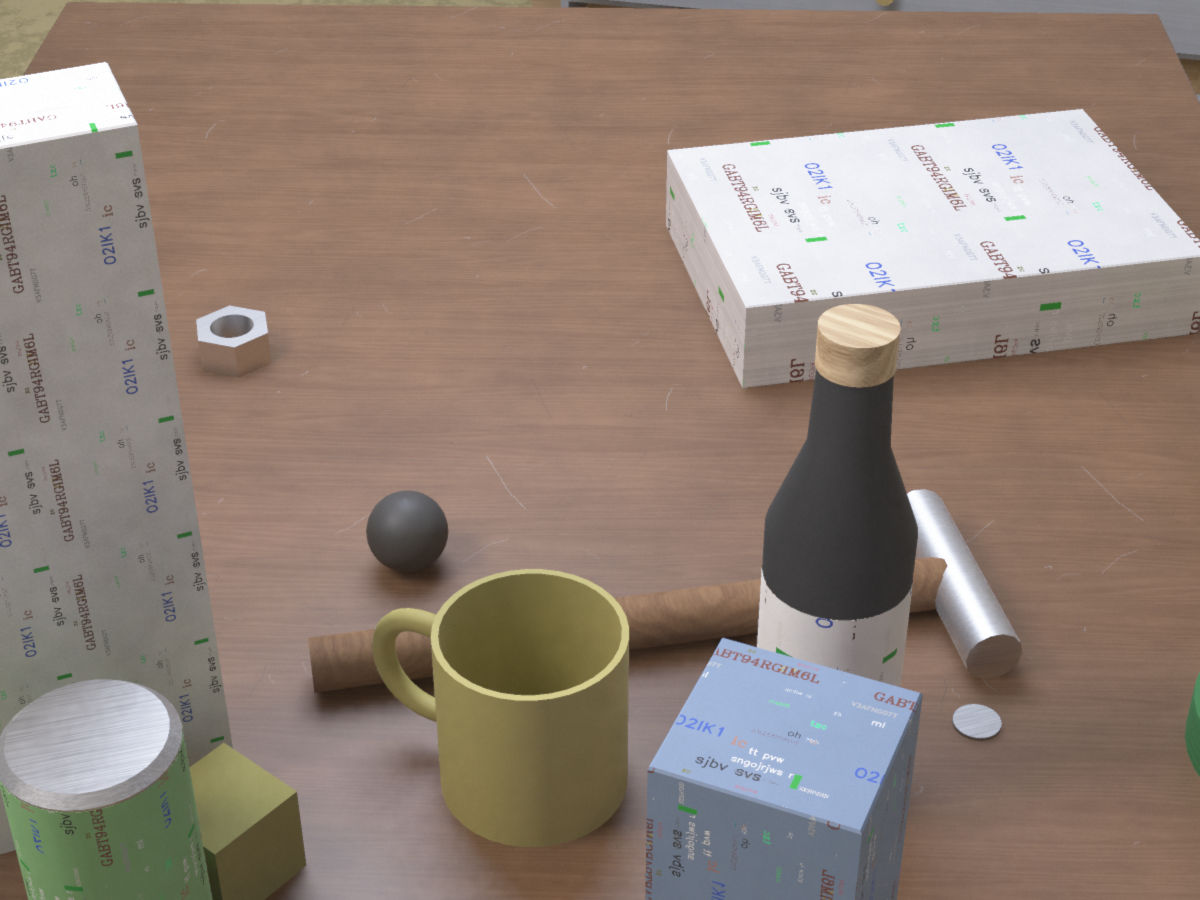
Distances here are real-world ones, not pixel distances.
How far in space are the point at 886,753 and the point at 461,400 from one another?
534mm

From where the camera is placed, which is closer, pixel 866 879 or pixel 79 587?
pixel 866 879

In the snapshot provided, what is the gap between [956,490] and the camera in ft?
3.372

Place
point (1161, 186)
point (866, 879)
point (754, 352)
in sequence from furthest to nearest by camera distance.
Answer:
point (1161, 186), point (754, 352), point (866, 879)

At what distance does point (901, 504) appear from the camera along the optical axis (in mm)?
762

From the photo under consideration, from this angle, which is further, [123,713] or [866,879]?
[123,713]

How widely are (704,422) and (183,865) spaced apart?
1.436ft

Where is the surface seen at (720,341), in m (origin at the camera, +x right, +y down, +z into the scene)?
(0.069, -0.062, 1.140)

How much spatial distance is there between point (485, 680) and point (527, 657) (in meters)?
0.021

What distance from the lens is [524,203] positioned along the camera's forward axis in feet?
4.177

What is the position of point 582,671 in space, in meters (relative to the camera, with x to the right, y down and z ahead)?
(-0.008, 0.097, 0.869)

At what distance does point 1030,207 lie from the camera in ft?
3.801

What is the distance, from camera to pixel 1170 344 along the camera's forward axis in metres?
1.139

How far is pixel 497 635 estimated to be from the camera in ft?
2.822

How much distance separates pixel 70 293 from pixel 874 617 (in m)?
0.325

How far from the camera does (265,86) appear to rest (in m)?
1.410

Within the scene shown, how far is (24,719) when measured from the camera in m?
0.718
